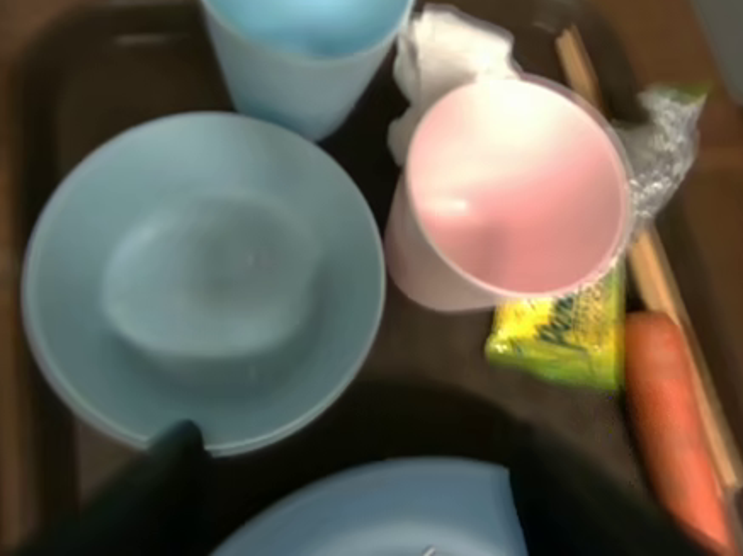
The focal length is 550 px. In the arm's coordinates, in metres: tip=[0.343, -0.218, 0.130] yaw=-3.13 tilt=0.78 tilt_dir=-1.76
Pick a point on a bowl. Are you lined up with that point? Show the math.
Bowl: pixel (204, 276)
Going straight down, the gripper lands at: (298, 435)
Gap right in the picture ≈ -0.038 m
Gap up in the picture ≈ 0.063 m
Picture right, in the arm's axes = (cos(yaw), sin(yaw)) = (cos(-3.13), sin(-3.13)) = (-1.000, -0.012)
Picture up, in the arm's axes = (-sin(yaw), cos(yaw)) = (0.012, -1.000)
Move = gap right * picture right + gap up * picture up = -0.038 * (-1.000, -0.012) + 0.063 * (0.012, -1.000) = (0.039, -0.063) m
New position = tip + move = (0.343, -0.218) + (0.039, -0.063) = (0.382, -0.281) m
Distance to move = sqrt(0.039^2 + (-0.063)^2) = 0.074 m
Lined up (within 0.02 m)? 0.074 >= 0.02, so no
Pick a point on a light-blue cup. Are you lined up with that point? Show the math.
Light-blue cup: pixel (306, 2)
Going straight down, the gripper lands at: (298, 435)
Gap right in the picture ≈ -0.005 m
Gap up in the picture ≈ 0.163 m
Picture right, in the arm's axes = (cos(yaw), sin(yaw)) = (cos(-3.13), sin(-3.13)) = (-1.000, -0.012)
Picture up, in the arm's axes = (-sin(yaw), cos(yaw)) = (0.012, -1.000)
Move = gap right * picture right + gap up * picture up = -0.005 * (-1.000, -0.012) + 0.163 * (0.012, -1.000) = (0.007, -0.163) m
New position = tip + move = (0.343, -0.218) + (0.007, -0.163) = (0.350, -0.381) m
Distance to move = sqrt(0.007^2 + (-0.163)^2) = 0.163 m
Lined up (within 0.02 m)? 0.163 >= 0.02, so no
